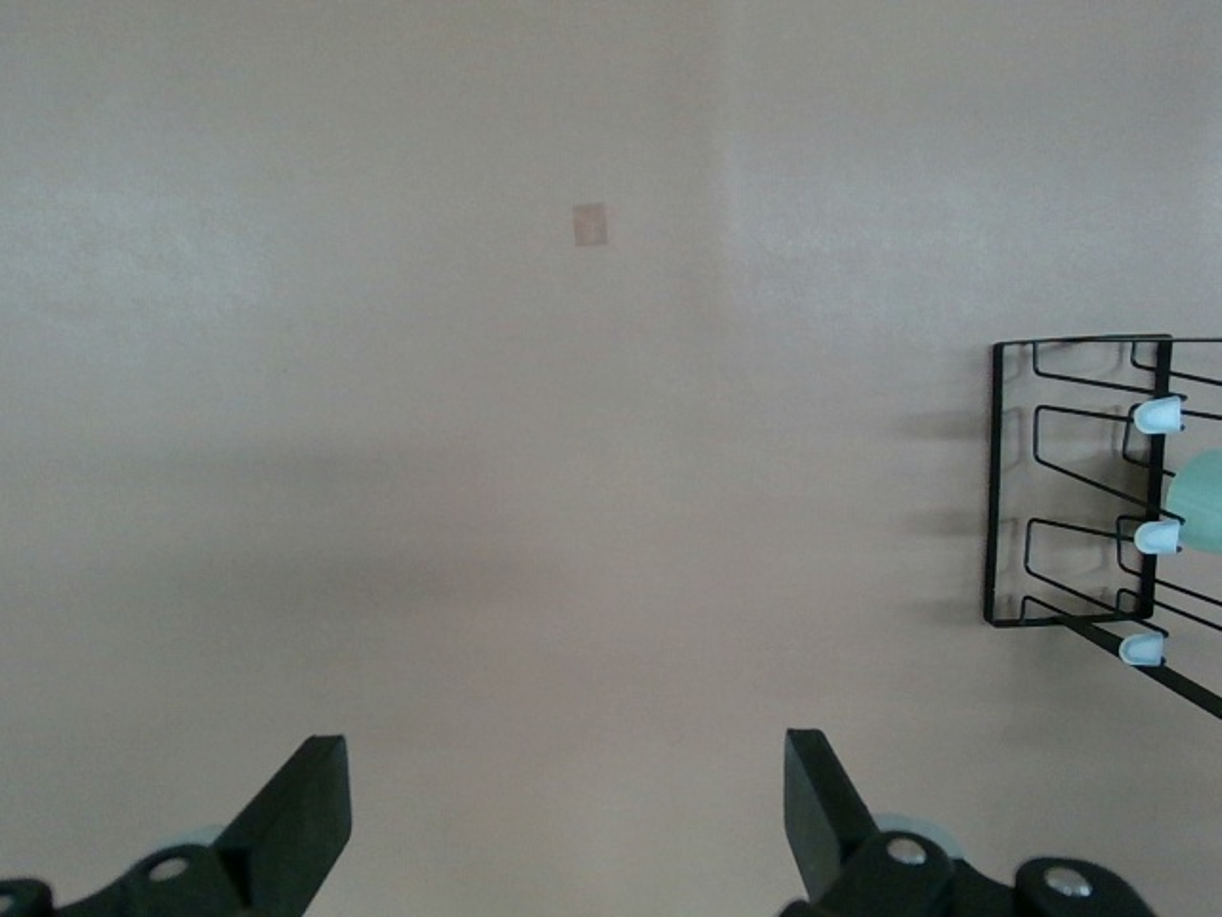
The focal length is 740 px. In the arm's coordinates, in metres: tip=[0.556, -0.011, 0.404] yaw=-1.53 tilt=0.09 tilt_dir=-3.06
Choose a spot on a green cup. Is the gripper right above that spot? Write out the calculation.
Green cup: pixel (1194, 495)
Where the gripper would land: (601, 450)
Offset right in the image ≈ 0.339 m
Offset up in the image ≈ -0.007 m
Image right, in the arm's axes = (cos(yaw), sin(yaw)) = (cos(-1.53), sin(-1.53)) = (0.041, -0.999)
Image up, in the arm's axes = (-sin(yaw), cos(yaw)) = (0.999, 0.041)
Move = offset right × image right + offset up × image up = 0.339 × (0.041, -0.999) + (-0.007) × (0.999, 0.041) = (0.007, -0.339) m
Goal = tip + move = (0.556, -0.011) + (0.007, -0.339) = (0.563, -0.350) m
Length of the move = √(0.007² + (-0.339)²) = 0.339 m
Lined up (within 0.02 m)? 0.339 ≥ 0.02, so no
